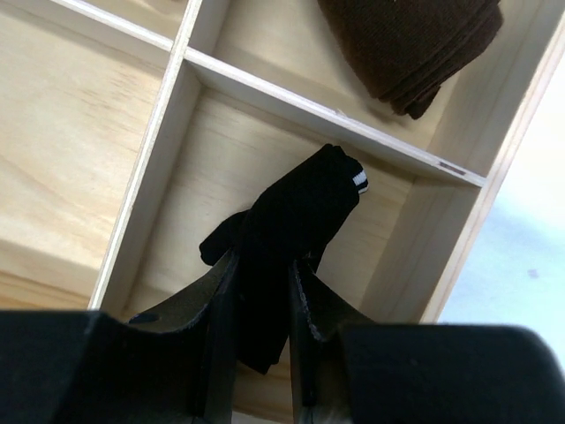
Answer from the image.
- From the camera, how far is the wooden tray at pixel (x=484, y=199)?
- That's 116 mm.
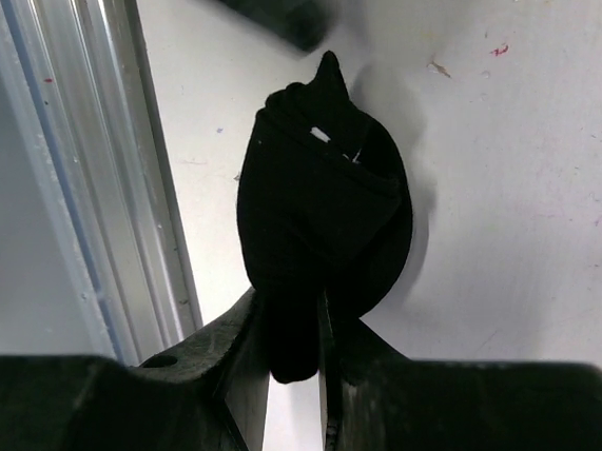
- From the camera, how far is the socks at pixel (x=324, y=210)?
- That's 109 mm.
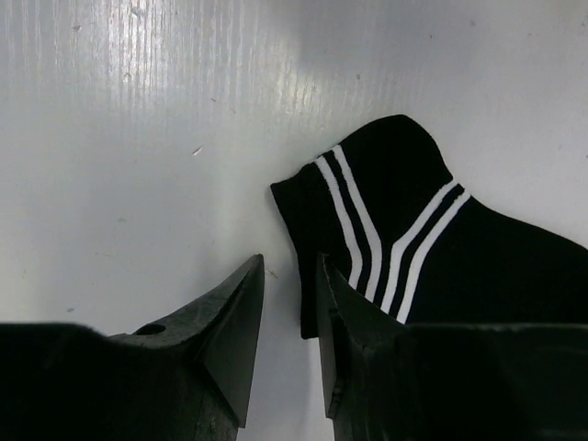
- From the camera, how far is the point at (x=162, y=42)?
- That's 127 mm.
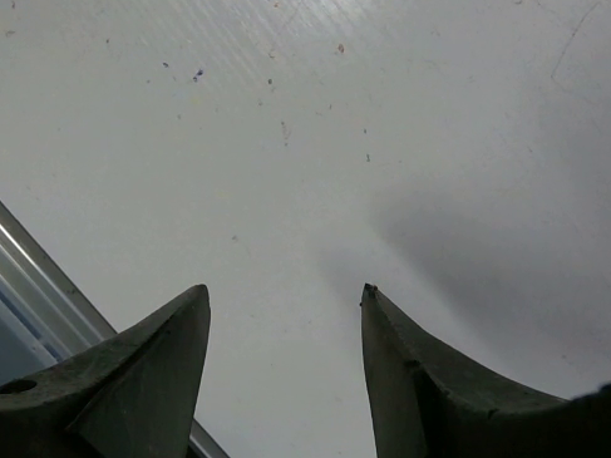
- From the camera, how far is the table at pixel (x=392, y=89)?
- That's 169 mm.
